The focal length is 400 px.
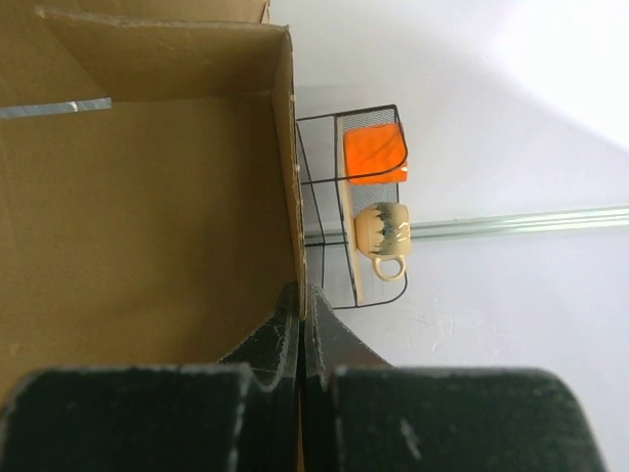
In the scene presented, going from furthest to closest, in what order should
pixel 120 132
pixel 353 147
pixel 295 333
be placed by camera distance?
pixel 353 147 → pixel 120 132 → pixel 295 333

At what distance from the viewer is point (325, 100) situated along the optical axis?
0.67m

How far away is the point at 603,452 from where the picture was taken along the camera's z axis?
549 mm

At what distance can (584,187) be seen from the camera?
77.6 cm

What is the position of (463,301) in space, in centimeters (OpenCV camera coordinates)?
(27.1, 11.9, 73.3)

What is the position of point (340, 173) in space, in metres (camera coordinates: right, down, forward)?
(0.034, -0.082, 0.524)

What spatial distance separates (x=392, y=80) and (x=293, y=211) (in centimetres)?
56.0

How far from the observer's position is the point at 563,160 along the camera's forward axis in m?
0.73

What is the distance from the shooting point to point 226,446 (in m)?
0.03

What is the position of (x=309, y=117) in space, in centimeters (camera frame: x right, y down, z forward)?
(-0.8, -19.0, 64.0)

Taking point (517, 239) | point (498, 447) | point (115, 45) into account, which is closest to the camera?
point (498, 447)

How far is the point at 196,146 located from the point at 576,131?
0.74 m

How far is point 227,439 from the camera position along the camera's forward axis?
31 millimetres

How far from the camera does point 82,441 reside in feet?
0.10

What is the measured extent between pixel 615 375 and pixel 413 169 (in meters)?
0.46

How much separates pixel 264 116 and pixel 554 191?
0.79m

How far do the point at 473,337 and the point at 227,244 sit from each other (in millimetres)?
623

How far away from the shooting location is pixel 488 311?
2.338 feet

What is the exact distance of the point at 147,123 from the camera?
0.546ft

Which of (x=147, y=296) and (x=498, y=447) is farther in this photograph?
(x=147, y=296)

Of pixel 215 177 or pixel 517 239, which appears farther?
pixel 517 239

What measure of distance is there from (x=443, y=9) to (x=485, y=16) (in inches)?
2.42

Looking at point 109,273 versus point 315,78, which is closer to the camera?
point 109,273
